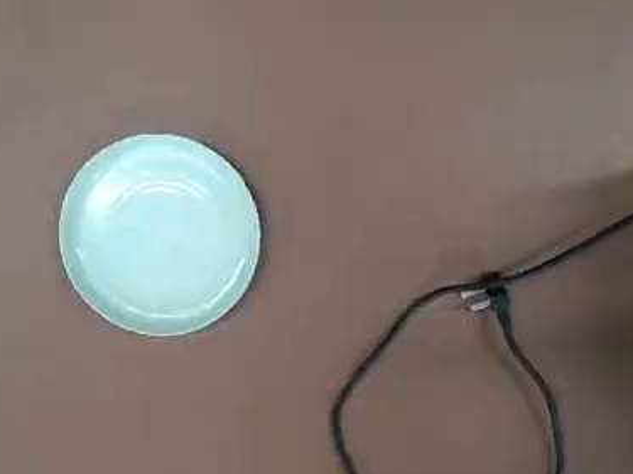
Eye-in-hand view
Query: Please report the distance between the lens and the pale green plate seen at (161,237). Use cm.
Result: 61.4 centimetres
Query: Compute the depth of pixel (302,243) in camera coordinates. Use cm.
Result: 62.6 centimetres
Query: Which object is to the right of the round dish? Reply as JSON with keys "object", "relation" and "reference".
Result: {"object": "black power cord", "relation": "right of", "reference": "round dish"}
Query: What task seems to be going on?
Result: No clear task is under way, though the robot may be about to handle the items on the brown surface.
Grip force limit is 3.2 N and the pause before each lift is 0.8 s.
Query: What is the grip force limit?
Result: The grip force limit is 3.2 N.
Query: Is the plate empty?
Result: Yes, the plate is empty.
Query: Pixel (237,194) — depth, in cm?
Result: 60.8 centimetres
